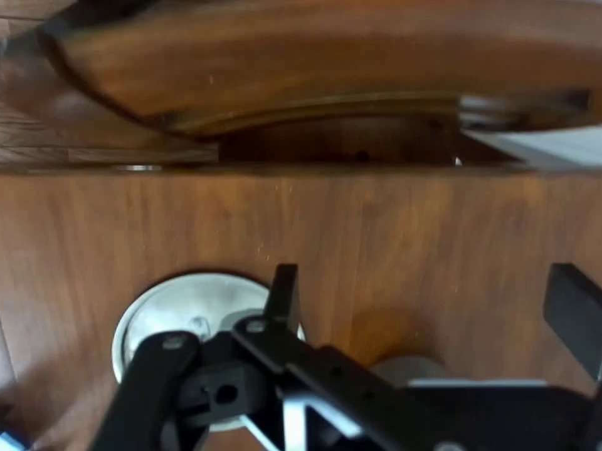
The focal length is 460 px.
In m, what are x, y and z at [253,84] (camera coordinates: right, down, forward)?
(-0.027, -0.081, 0.268)

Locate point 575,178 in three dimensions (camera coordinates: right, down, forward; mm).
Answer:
(278, -48, 444)

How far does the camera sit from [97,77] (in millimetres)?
220

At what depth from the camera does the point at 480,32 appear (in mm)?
225

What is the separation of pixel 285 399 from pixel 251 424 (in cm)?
2.3

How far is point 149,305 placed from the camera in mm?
468

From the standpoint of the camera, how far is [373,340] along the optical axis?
1.628 feet

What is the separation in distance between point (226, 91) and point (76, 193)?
0.225 metres

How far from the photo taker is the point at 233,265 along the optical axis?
459mm

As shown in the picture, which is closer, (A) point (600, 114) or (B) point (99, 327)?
(A) point (600, 114)

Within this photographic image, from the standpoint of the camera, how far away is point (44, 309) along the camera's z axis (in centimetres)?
46.4

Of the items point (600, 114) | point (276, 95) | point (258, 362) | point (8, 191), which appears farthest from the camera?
point (8, 191)

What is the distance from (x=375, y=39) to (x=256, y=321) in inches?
6.72

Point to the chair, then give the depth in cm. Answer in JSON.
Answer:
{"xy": [335, 56], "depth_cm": 24.4}

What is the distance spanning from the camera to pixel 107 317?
471 mm

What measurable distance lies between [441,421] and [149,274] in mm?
420

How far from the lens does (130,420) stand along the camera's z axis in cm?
8.7

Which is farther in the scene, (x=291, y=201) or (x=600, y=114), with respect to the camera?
(x=291, y=201)
